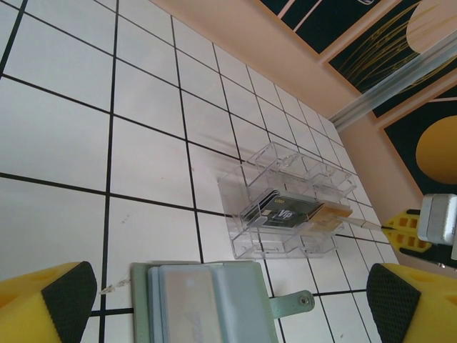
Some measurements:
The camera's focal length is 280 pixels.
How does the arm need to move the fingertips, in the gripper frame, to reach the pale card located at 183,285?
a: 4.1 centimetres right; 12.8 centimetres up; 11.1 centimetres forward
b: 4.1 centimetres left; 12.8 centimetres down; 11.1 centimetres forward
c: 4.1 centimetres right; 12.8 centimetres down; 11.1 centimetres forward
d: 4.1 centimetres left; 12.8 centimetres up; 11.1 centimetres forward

b

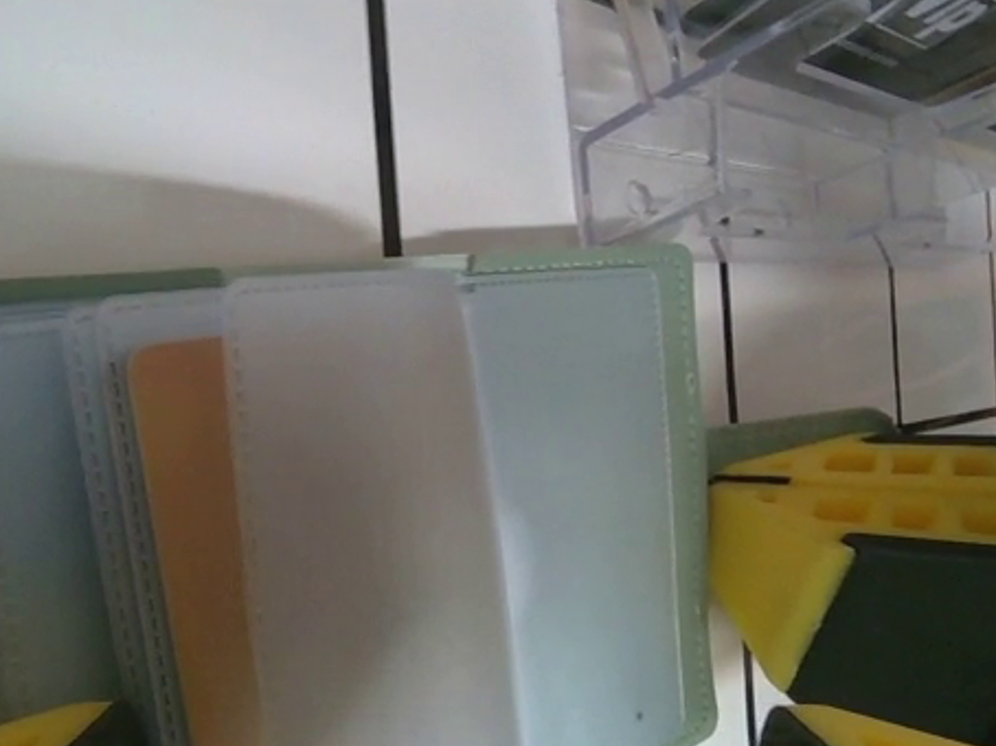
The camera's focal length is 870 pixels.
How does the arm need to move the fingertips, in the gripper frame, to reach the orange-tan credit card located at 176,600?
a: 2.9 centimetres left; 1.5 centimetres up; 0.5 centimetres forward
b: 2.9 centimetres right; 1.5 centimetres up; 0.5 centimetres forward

a

